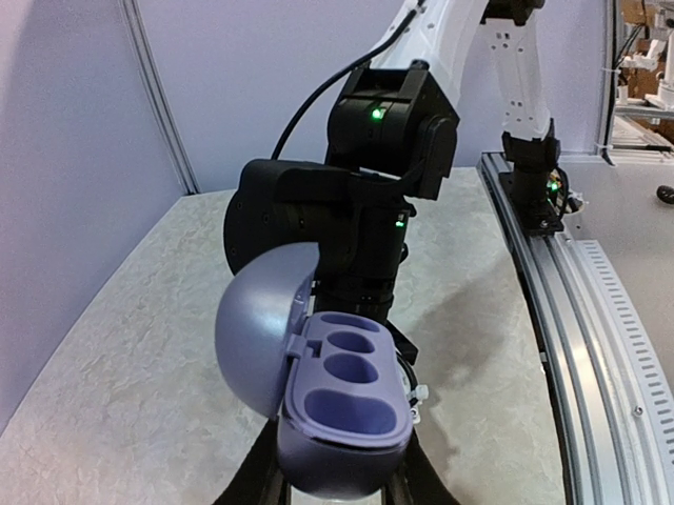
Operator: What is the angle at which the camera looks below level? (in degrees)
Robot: about 36 degrees
